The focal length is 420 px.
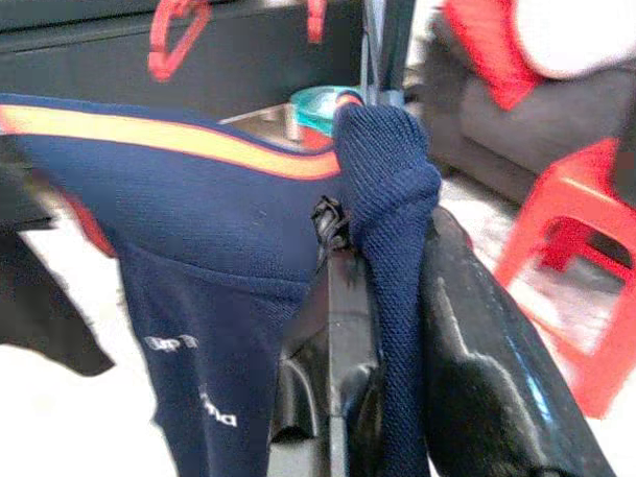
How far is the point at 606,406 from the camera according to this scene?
0.804 m

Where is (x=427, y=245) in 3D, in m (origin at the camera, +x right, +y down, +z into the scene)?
(0.018, 0.001, 0.070)

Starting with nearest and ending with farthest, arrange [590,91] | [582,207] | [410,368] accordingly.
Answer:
[410,368]
[582,207]
[590,91]

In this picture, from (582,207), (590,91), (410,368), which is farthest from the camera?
(590,91)

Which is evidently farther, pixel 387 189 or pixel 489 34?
pixel 489 34

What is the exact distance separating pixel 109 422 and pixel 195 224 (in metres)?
0.846

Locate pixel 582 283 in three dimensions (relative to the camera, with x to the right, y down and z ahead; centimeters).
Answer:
(64.2, 10.9, 101.4)

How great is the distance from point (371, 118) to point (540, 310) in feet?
3.389

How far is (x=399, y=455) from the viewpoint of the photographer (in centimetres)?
6.2

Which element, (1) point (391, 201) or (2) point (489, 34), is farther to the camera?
(2) point (489, 34)

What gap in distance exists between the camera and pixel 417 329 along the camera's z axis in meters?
0.064

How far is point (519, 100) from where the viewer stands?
1005 mm

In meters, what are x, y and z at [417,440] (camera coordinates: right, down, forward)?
(0.015, 0.030, 0.062)

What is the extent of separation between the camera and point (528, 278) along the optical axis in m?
1.034

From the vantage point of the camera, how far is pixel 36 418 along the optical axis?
2.675ft

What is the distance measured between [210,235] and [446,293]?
9.1cm

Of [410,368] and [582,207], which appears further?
[582,207]

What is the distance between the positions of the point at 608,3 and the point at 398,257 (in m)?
1.222

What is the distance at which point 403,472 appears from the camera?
0.061m

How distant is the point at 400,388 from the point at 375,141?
41 millimetres

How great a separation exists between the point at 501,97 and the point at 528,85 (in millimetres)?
67

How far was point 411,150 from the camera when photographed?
7.4 cm

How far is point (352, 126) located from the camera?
7.6 cm
